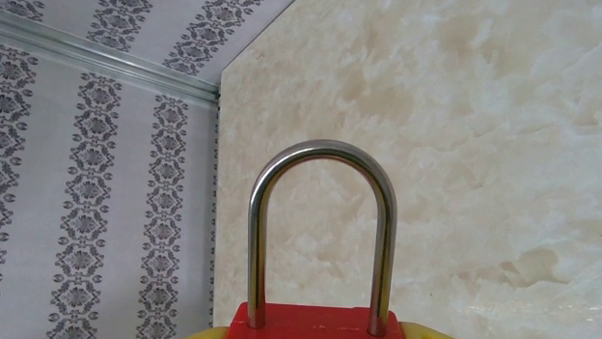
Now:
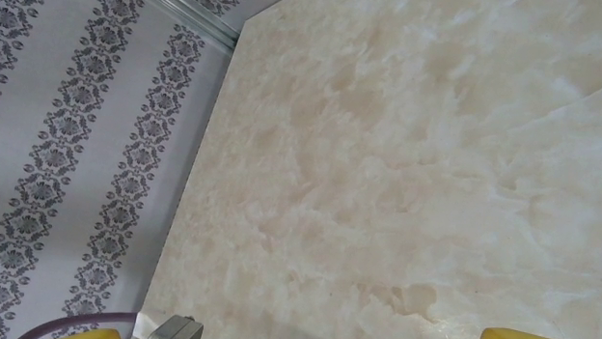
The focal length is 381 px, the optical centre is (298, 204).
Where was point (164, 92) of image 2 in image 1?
[164, 162]
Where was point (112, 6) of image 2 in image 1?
[93, 97]
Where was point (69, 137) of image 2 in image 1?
[89, 234]
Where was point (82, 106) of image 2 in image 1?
[92, 200]
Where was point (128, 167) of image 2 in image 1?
[153, 246]
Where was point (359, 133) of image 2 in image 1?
[394, 131]
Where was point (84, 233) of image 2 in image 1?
[130, 326]
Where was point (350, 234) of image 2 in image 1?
[427, 228]
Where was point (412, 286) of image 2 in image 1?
[523, 255]
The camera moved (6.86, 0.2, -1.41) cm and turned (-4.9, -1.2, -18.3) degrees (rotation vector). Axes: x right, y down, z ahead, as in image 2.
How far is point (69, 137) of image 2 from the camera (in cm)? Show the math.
Same point in image 1: (89, 234)
Lens distortion: small
With the camera's turn undone = (89, 234) rotated by (4.9, 1.2, 18.3) degrees = (105, 136)
Disparity in x = 105 - 69 = 36 px
Pixels from centre = 105 - 298 = -193 px
Depth = (focal length * move right - pixels from centre * move ahead) / disparity = (381 * 6.86 - (-193) * (-1.41)) / 36 = (2613.66 - 272.13) / 36 = 2341.53 / 36 = 65.0 cm
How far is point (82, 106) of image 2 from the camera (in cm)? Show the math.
Same point in image 1: (92, 200)
Lens distortion: small
With the camera's turn undone = (92, 200) rotated by (4.9, 1.2, 18.3) degrees = (117, 105)
Disparity in x = 117 - 82 = 35 px
Pixels from centre = 117 - 298 = -181 px
Depth = (focal length * move right - pixels from centre * move ahead) / disparity = (381 * 6.86 - (-181) * (-1.41)) / 35 = (2613.66 - 255.21) / 35 = 2358.45 / 35 = 67.4 cm
